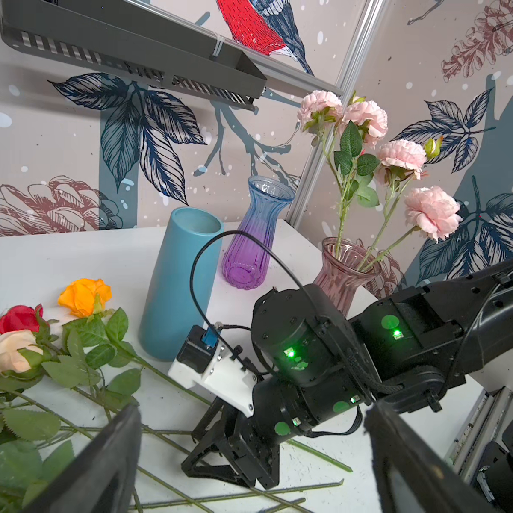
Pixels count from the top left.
**Question:** Looking through the camera, which side of the blue cylinder vase at [171, 316] does the pink vase at [339, 278] not sit on, right or left?
**Answer:** left

**Question:** After rotating the image 180 degrees, does the pink vase at [339, 278] appear to the left of the blue cylinder vase at [171, 316]?
**Answer:** yes

